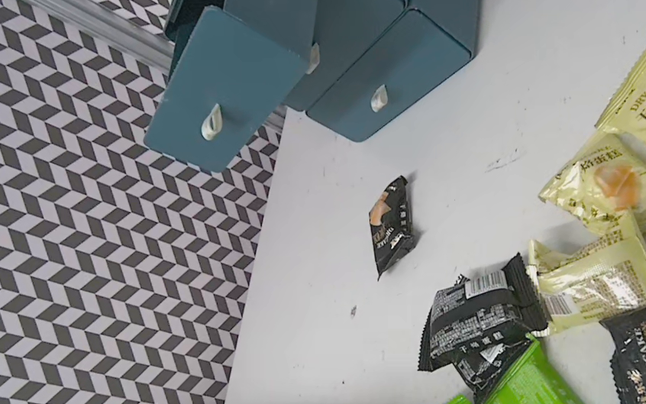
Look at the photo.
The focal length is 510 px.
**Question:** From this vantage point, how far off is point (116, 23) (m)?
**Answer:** about 0.861m

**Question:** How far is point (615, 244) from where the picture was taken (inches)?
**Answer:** about 10.1in

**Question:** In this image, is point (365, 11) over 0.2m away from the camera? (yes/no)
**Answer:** yes

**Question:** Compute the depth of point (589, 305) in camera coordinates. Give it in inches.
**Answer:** about 10.4in

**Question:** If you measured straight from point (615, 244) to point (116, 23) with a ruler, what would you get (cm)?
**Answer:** about 81.0cm

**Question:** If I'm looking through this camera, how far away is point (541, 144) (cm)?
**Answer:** about 36.4cm

